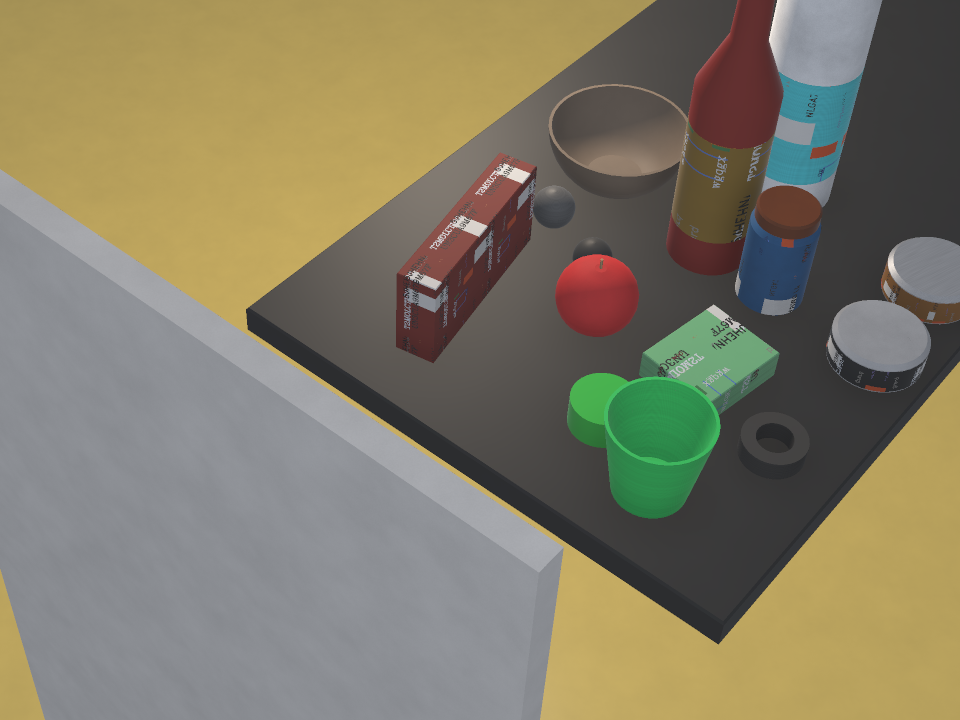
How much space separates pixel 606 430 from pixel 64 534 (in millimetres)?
414

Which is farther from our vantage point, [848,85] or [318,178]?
[318,178]

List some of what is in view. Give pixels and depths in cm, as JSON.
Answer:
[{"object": "cup", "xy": [658, 435], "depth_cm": 131.9}, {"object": "bowl", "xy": [617, 139], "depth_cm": 159.7}]

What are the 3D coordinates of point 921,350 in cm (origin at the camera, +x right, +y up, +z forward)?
(37.6, 0.8, 138.7)

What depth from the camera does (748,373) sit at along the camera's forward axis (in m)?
1.368

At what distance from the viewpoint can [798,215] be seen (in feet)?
4.546

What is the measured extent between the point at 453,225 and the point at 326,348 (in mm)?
153

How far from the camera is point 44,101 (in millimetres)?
2745

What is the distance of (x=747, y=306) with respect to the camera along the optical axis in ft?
4.770

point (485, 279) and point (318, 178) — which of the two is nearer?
point (485, 279)

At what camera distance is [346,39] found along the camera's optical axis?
289.9 centimetres

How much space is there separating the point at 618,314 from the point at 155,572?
0.471m

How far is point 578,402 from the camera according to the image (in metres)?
1.337

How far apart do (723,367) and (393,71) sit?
1.598m

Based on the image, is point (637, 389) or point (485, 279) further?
point (485, 279)

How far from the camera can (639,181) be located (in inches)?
58.86

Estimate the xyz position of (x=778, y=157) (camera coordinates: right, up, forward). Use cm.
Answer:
(27.6, 18.7, 150.2)

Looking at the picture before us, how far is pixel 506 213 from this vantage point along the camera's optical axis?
1.418 meters
